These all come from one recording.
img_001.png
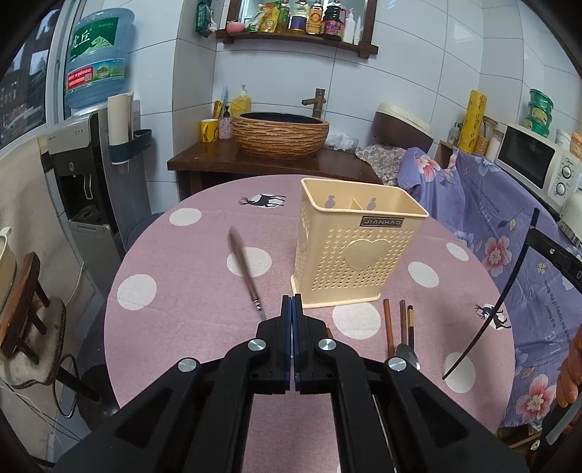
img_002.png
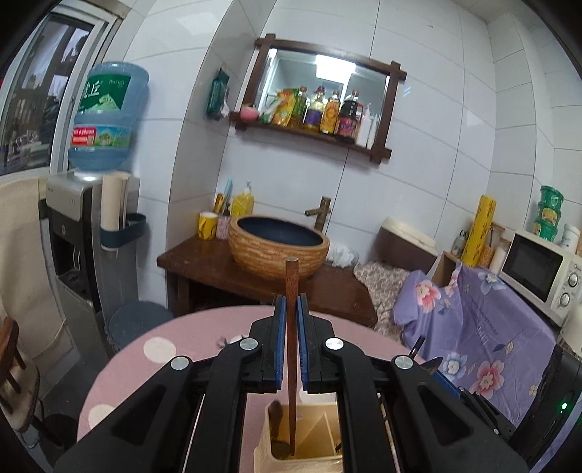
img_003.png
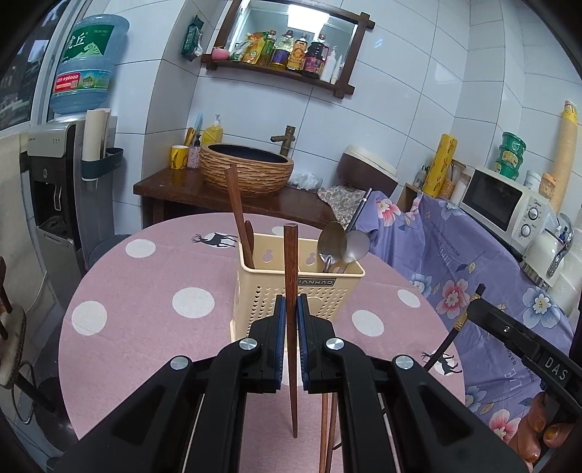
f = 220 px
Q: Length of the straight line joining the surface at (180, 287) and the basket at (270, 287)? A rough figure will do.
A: 0.22 m.
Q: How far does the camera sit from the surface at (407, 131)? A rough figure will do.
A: 1.02 m.
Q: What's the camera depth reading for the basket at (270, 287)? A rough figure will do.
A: 0.22 m.
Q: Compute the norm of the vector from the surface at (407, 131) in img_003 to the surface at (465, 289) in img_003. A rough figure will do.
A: 0.90 m.
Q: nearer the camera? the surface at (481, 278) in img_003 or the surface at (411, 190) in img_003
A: The surface at (481, 278) in img_003.
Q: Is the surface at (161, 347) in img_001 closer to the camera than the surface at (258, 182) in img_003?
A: Yes.
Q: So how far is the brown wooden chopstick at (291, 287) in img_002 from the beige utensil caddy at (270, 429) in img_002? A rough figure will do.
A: 0.16 m.
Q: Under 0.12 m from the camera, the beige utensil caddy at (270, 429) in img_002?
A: No.
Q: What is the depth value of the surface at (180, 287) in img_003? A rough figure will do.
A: 0.35 m.
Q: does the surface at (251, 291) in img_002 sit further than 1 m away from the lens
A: No.
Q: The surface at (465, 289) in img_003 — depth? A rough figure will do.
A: 0.61 m.
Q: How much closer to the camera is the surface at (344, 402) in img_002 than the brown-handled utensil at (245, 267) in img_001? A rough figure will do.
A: 0.29 m.
